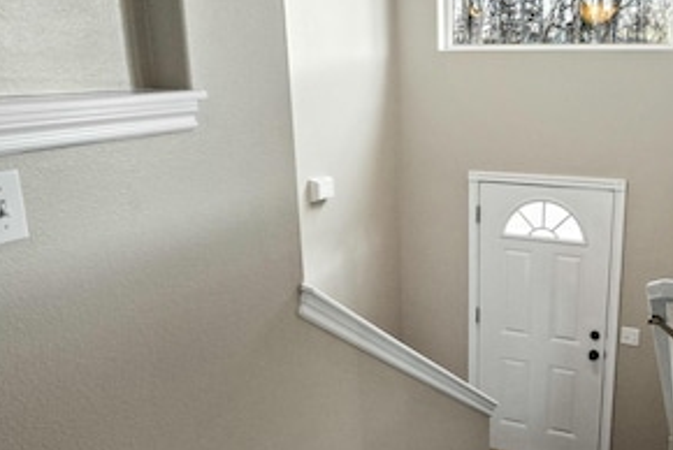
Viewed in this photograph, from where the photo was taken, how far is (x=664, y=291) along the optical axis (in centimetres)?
189

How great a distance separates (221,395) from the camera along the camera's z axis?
172 centimetres

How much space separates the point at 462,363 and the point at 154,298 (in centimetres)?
361

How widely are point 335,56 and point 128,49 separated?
96.7 inches

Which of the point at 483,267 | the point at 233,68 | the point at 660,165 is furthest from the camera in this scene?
the point at 483,267

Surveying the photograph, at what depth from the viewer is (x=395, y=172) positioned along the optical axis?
15.3 ft

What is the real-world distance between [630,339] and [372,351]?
2573mm

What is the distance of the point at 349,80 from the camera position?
404 centimetres

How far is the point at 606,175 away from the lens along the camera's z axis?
3.90 meters

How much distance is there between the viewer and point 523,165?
417 cm

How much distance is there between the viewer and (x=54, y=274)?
52.6 inches

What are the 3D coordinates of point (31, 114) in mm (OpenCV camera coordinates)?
(-492, -182, 1240)

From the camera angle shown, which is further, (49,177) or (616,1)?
(616,1)

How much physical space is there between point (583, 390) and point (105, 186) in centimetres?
383

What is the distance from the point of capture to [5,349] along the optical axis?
1264 millimetres

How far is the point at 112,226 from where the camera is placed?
1435 mm

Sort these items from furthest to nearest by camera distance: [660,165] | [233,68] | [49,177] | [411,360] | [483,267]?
[483,267]
[660,165]
[411,360]
[233,68]
[49,177]

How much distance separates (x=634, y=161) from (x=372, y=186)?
5.52 ft

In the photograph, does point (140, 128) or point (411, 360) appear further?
point (411, 360)

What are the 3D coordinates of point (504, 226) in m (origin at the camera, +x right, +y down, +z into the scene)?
(1.16, 0.01, 4.37)

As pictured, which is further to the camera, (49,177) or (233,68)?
(233,68)

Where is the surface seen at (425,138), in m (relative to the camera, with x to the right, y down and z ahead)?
(0.63, -0.59, 4.51)

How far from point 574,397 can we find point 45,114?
4.04 m
